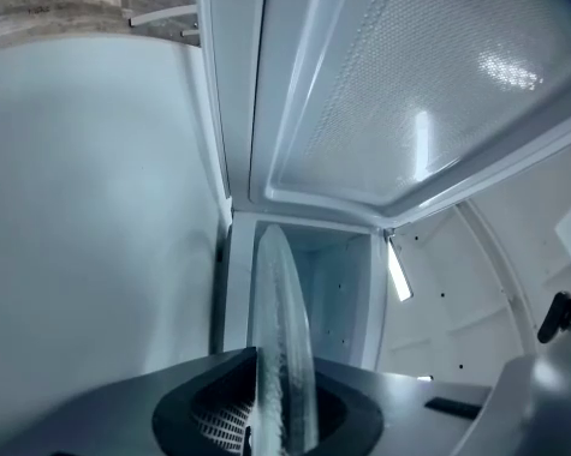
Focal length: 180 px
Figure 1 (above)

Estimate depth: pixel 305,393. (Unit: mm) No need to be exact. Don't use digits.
Fifty-seven millimetres.
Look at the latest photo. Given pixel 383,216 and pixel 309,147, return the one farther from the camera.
Pixel 383,216.
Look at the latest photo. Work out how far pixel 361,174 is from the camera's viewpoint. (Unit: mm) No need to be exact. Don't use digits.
One hundred sixty-five millimetres.
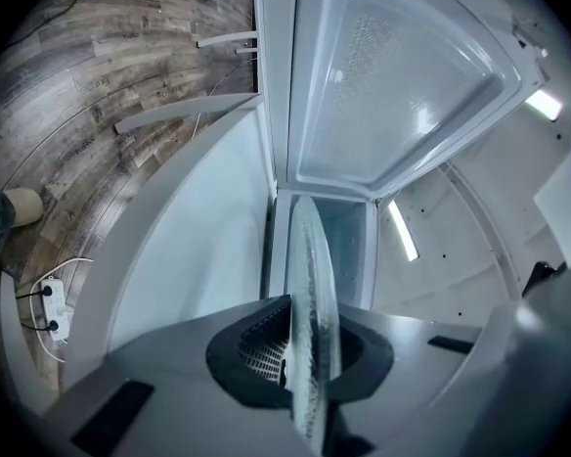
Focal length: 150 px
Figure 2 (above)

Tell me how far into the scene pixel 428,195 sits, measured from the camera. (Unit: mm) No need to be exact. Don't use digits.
Two thousand one hundred seventeen millimetres.
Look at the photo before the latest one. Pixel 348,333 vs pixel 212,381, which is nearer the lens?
Pixel 212,381.
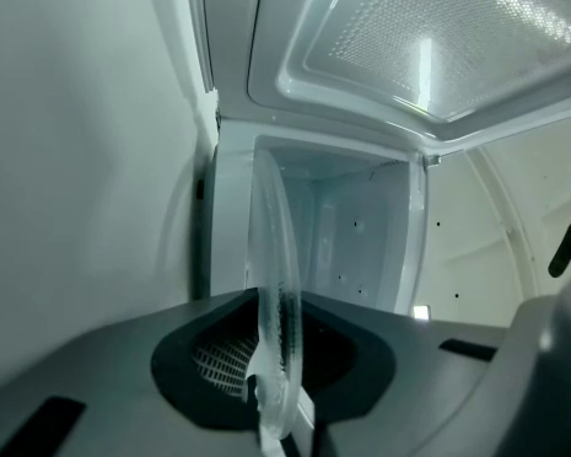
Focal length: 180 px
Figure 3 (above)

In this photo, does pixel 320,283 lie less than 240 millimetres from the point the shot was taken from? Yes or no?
No.
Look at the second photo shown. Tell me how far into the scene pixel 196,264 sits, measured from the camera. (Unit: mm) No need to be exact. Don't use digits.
Ninety millimetres.
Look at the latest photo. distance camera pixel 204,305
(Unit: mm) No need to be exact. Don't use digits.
Eighty-seven millimetres.
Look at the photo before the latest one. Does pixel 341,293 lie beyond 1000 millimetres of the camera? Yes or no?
No.
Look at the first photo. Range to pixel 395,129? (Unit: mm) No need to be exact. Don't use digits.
One hundred twelve millimetres.
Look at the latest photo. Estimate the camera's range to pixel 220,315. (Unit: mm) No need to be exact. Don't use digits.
Seventy-nine millimetres.
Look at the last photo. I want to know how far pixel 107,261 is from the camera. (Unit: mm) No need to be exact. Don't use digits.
Forty-five millimetres.
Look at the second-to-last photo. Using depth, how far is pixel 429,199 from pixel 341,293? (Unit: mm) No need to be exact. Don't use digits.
Three thousand one hundred fifty-six millimetres.
